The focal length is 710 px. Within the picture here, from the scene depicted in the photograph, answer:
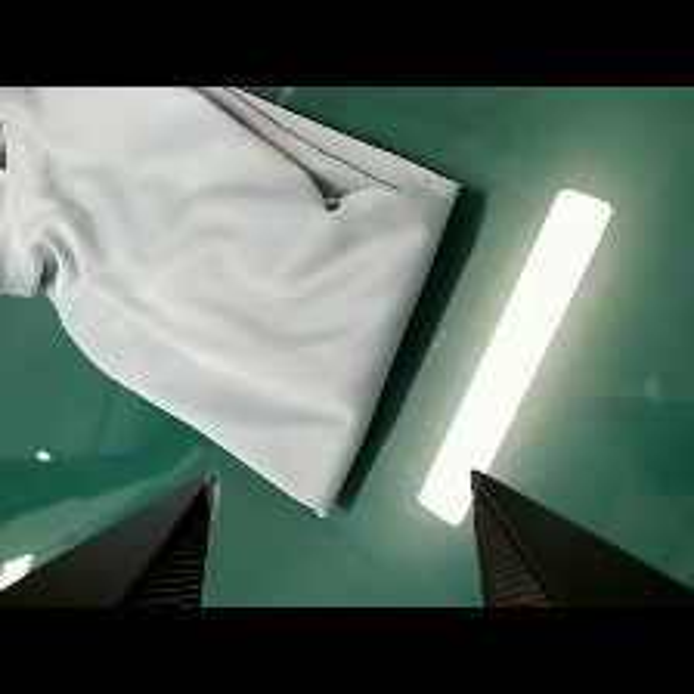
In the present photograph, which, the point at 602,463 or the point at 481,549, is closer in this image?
the point at 481,549

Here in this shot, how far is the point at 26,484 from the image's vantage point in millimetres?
442

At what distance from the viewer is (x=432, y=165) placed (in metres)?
0.27

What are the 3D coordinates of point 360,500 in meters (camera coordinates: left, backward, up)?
(-0.025, -0.298, -0.048)

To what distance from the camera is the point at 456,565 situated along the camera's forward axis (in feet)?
0.90

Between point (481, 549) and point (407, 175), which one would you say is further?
point (407, 175)

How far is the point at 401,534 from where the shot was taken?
11.35 inches

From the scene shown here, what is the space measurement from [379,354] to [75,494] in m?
0.23

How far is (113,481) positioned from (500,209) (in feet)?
0.82

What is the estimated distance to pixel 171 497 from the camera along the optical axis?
0.495ft

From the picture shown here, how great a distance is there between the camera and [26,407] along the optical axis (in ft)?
1.43

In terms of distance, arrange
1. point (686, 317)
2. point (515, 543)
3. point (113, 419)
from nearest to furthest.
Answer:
point (515, 543) < point (686, 317) < point (113, 419)

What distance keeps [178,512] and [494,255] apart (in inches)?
6.50

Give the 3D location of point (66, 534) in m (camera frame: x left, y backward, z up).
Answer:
(0.139, -0.422, -0.089)

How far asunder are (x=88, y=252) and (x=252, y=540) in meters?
0.16

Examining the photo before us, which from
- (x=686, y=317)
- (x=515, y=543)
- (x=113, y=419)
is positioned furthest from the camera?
(x=113, y=419)

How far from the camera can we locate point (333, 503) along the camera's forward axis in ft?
0.97

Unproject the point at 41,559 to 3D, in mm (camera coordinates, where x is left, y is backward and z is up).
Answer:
(160, -440, -108)

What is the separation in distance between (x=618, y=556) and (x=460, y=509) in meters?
0.15

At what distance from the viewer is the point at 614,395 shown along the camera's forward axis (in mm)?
237

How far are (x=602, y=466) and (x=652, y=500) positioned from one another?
0.02 metres

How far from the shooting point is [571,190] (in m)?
0.24

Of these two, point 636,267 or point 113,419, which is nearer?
point 636,267
